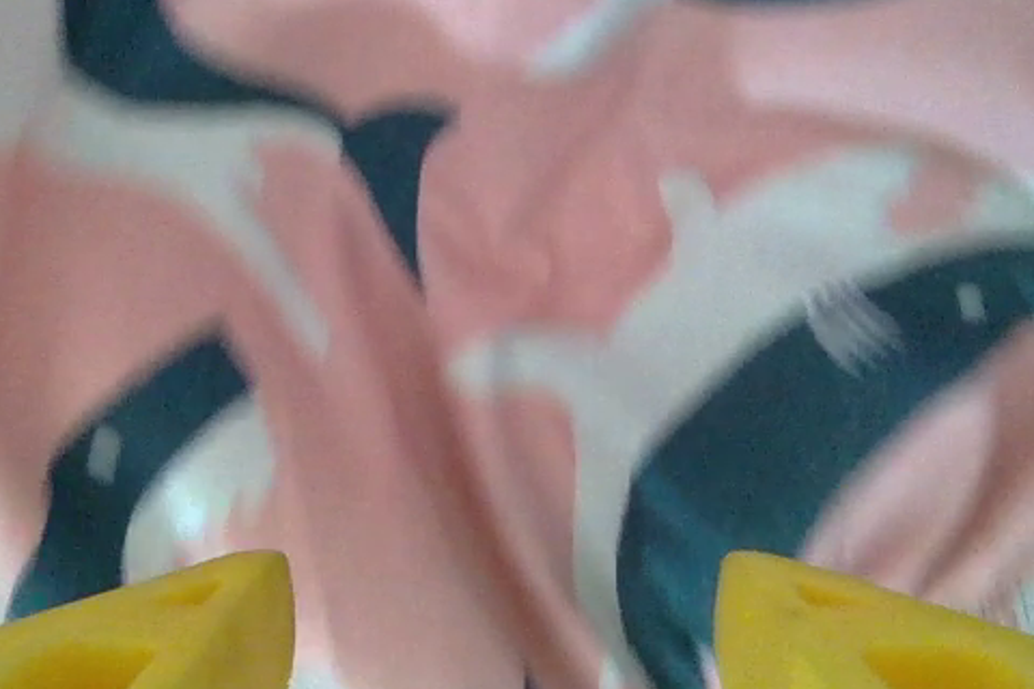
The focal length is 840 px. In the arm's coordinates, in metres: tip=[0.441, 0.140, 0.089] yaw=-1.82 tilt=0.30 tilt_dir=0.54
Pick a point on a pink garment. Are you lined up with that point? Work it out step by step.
Pink garment: pixel (561, 194)
Where the gripper would land: (585, 372)
Offset right in the image ≈ -0.005 m
Offset up in the image ≈ 0.034 m
Image right, in the arm's axes = (cos(yaw), sin(yaw)) = (cos(-1.82), sin(-1.82)) = (-0.247, -0.969)
Image up, in the arm's axes = (-sin(yaw), cos(yaw)) = (0.969, -0.247)
Move = offset right × image right + offset up × image up = -0.005 × (-0.247, -0.969) + 0.034 × (0.969, -0.247) = (0.034, -0.004) m
Goal = tip + move = (0.441, 0.140) + (0.034, -0.004) = (0.475, 0.136) m
Distance to move = √(0.034² + (-0.004)²) = 0.034 m
Lined up (within 0.02 m)? 0.034 ≥ 0.02, so no
